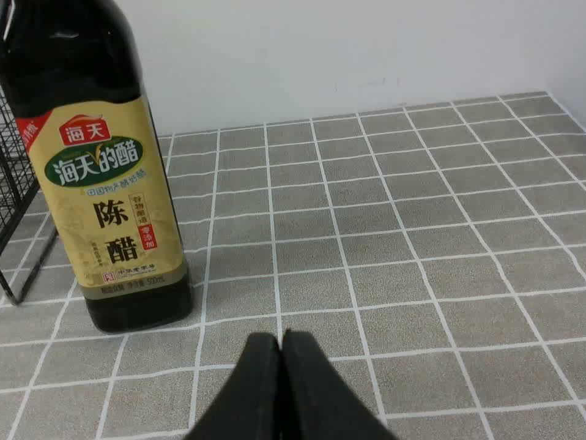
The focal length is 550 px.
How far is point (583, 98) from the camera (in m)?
0.578
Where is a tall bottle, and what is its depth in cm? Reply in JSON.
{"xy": [66, 59], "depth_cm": 26.5}
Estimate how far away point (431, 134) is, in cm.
52.3
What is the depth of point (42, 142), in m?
0.284
